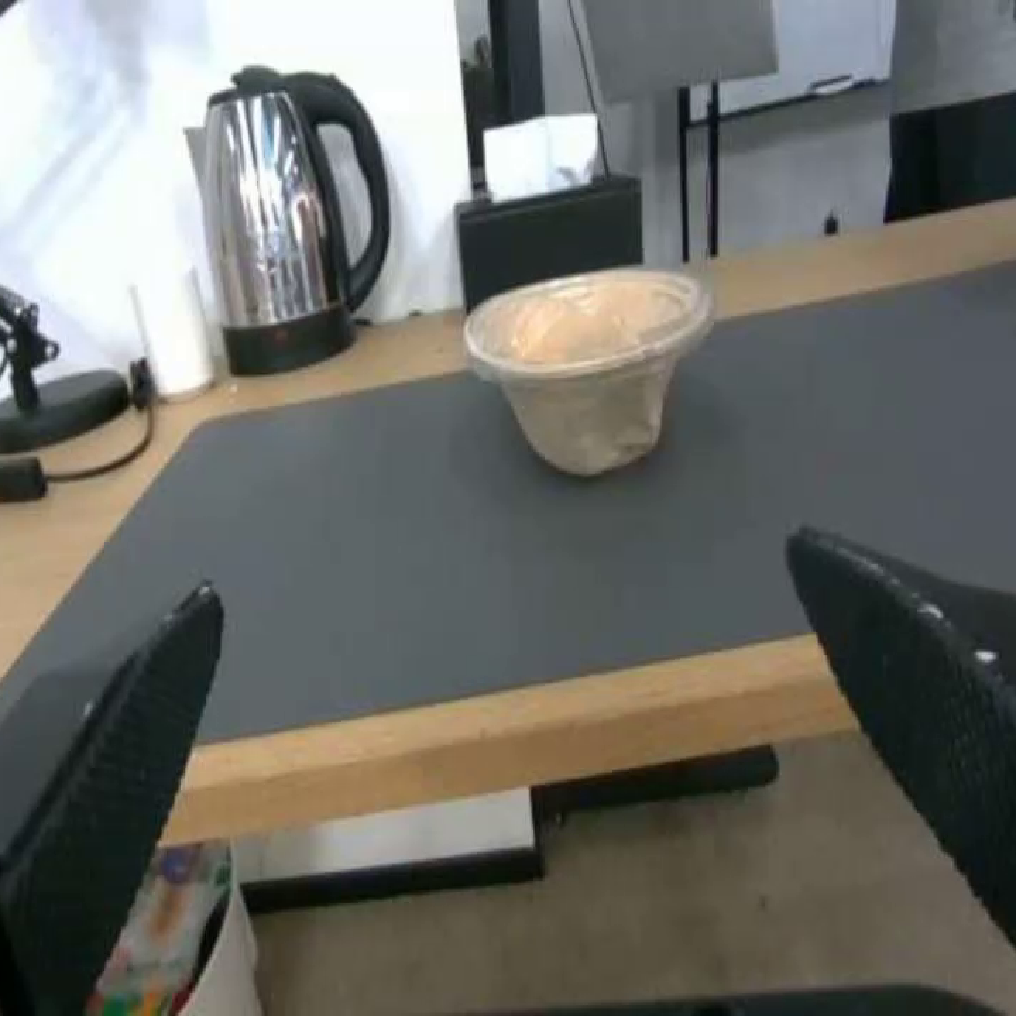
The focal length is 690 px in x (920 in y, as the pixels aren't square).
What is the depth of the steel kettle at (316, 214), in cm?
75.0
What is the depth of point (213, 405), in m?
0.685
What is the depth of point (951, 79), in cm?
107.8
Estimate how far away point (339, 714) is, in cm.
27.7
